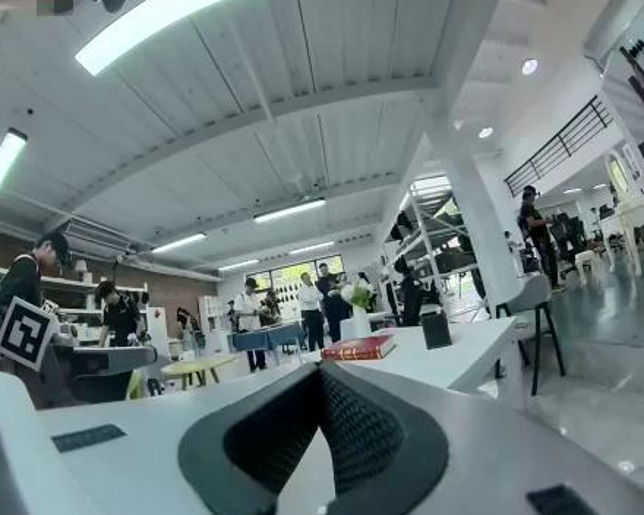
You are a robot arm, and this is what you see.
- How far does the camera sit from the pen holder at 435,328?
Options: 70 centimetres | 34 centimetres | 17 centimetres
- 70 centimetres
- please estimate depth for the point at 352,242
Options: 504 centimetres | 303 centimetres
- 504 centimetres
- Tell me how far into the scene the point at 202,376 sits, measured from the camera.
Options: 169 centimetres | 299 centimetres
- 169 centimetres
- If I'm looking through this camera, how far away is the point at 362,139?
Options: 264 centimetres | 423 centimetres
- 264 centimetres
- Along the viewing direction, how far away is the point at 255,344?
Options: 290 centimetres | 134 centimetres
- 290 centimetres
